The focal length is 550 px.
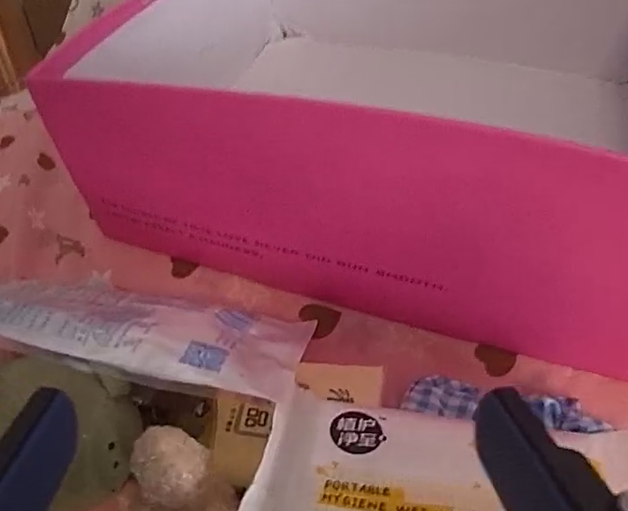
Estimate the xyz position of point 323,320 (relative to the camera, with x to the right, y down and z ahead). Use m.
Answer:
(0.004, 0.028, 0.233)

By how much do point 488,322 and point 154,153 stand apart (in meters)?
0.148

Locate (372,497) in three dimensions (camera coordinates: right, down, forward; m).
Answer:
(0.017, 0.065, 0.137)

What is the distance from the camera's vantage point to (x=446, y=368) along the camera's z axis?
0.210 metres

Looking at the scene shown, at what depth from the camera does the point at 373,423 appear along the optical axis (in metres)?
0.156

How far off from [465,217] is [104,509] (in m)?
0.164

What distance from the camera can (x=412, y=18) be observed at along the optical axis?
1.182 feet

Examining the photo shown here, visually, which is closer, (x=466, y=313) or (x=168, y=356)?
(x=168, y=356)

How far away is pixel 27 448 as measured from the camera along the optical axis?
8.2cm

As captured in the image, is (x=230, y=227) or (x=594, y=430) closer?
(x=594, y=430)

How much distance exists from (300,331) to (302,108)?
97 millimetres

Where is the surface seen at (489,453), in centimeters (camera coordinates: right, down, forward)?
(3.4, 3.8, 9.7)

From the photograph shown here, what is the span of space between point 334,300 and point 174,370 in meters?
0.091

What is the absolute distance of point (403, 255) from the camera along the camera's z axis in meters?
0.194

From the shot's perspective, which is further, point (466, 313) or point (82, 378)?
point (466, 313)

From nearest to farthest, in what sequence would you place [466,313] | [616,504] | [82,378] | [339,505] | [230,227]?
[616,504], [339,505], [82,378], [466,313], [230,227]

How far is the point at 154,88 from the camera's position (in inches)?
7.21

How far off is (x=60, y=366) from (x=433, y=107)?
259mm

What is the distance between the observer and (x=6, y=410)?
0.452 feet

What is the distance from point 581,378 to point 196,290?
176 millimetres

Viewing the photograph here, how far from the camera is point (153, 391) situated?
184 millimetres

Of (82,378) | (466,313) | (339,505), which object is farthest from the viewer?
(466,313)

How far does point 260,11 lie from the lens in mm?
388
